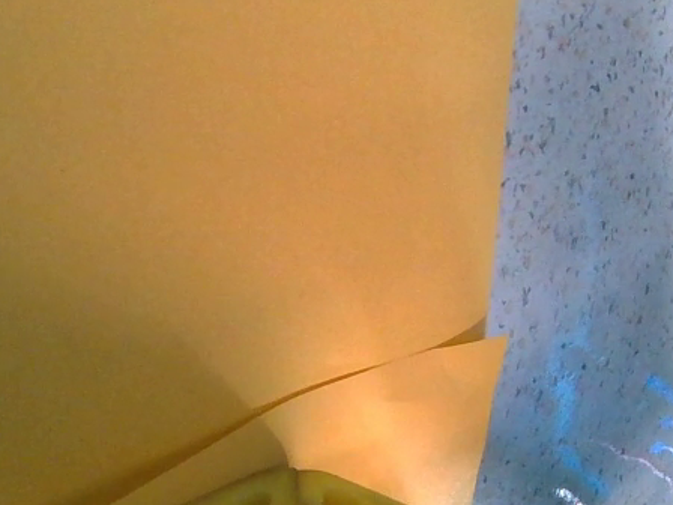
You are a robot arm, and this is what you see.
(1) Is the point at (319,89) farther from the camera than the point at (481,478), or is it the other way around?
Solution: the point at (481,478)
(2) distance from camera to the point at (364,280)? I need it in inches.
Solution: about 3.9 inches
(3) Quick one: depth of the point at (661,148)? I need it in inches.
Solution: about 7.5 inches
